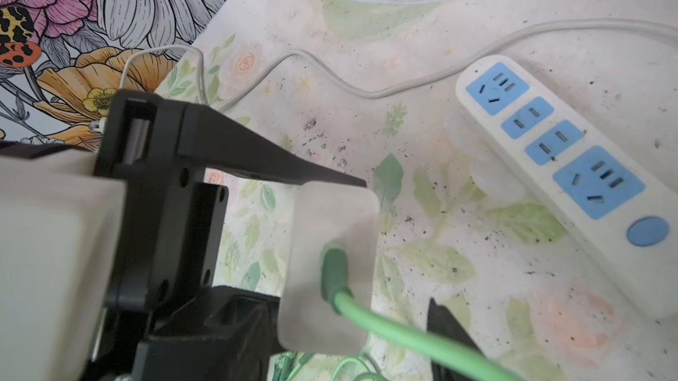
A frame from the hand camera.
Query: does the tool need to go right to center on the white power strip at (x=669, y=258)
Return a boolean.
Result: true
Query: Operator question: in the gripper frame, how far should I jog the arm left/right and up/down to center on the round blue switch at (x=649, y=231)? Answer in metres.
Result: right 0.174 metres, down 0.027 metres
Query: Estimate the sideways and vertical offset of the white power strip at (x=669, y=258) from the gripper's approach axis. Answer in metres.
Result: right 0.179 metres, down 0.035 metres
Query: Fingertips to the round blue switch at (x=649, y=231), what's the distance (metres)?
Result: ~0.190 metres
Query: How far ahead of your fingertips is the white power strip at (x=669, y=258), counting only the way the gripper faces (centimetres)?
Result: ~6.1 centimetres
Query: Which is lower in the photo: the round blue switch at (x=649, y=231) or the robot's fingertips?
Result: the robot's fingertips
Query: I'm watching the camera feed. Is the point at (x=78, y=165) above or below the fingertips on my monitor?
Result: above
